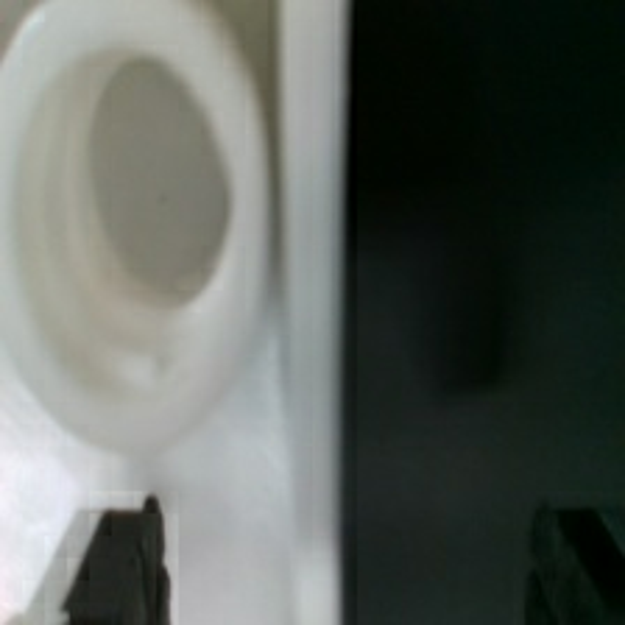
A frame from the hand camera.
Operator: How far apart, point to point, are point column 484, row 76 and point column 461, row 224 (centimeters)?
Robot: about 1.6 cm
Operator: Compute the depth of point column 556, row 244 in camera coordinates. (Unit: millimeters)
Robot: about 93 mm
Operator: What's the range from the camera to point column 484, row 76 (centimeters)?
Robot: about 8.3 cm
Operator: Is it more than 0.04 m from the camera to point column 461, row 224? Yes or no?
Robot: yes
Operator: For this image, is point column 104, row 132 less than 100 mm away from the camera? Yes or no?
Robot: yes
